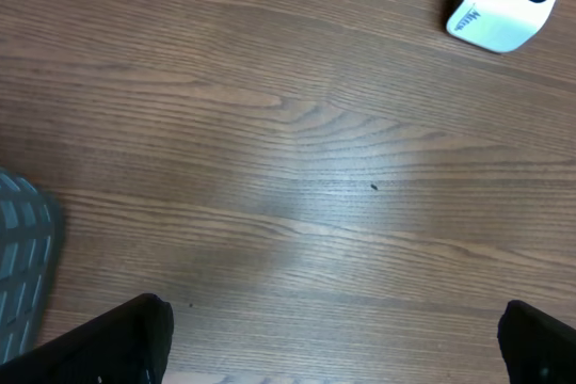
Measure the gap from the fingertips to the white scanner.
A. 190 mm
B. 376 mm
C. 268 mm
B
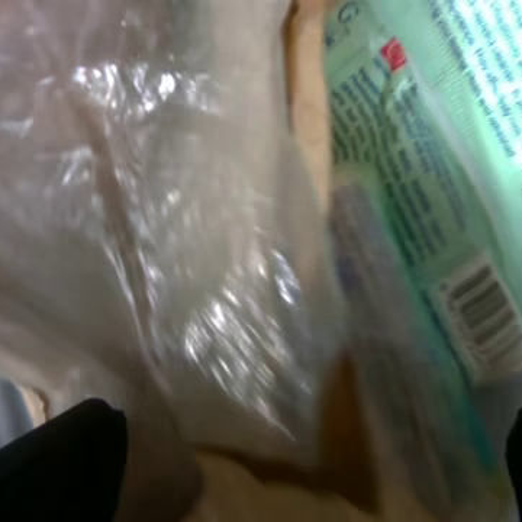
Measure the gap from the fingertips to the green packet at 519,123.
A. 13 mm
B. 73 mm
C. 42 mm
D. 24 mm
B
